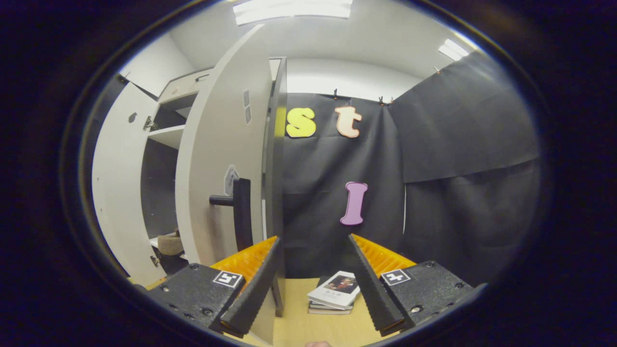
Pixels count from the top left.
Along the viewing direction, how far away is the spot at pixel (383, 93)? Tell me briefly.
I'd say 111.9 cm.
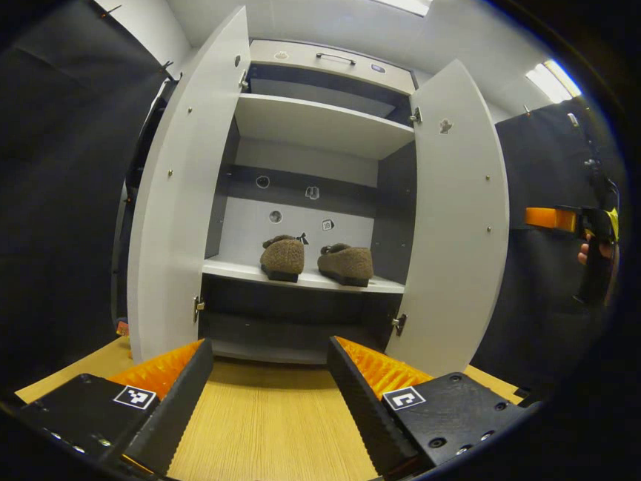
Along the viewing direction, how far away is the spot at pixel (230, 385)? Tell me briefly.
I'd say 43.1 cm.
